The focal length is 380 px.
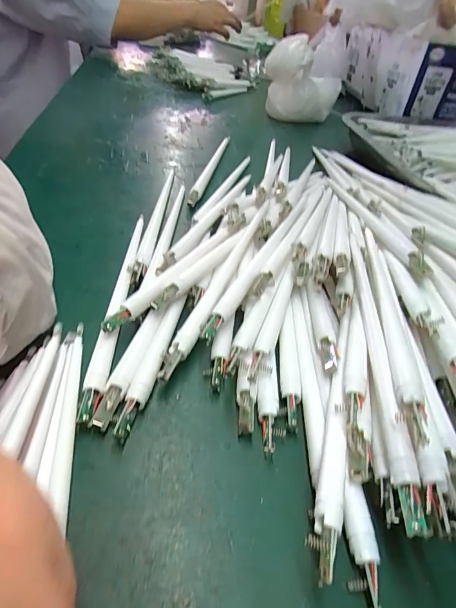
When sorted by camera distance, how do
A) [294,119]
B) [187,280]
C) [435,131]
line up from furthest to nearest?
[294,119] → [435,131] → [187,280]

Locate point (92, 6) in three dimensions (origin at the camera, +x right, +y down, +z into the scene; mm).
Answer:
(-268, -588, 759)

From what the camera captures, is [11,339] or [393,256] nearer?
[11,339]

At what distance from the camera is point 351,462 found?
0.177 meters

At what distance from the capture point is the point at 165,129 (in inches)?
21.24

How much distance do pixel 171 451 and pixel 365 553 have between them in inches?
3.72

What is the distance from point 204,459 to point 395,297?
16.2 cm

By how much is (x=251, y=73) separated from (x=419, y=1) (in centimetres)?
35.8

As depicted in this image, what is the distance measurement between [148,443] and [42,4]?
2.968ft

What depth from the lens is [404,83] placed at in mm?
605

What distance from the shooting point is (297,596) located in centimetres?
15.2

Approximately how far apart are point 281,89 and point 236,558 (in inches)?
25.96

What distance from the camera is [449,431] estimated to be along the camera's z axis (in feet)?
0.585

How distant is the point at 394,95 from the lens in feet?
2.061

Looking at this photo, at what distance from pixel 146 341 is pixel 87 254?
0.117m

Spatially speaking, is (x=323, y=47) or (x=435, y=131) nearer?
(x=435, y=131)

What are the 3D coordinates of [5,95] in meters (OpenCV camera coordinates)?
(-0.537, -0.504, 0.926)

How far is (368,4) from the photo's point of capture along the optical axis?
2.197 feet

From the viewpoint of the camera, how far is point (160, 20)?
37.37 inches

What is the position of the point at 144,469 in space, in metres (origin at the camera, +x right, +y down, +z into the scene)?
(-0.039, 0.078, 0.181)

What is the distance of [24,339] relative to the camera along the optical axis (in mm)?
205

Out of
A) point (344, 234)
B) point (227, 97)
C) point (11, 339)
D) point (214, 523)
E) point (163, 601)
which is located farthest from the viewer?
point (227, 97)
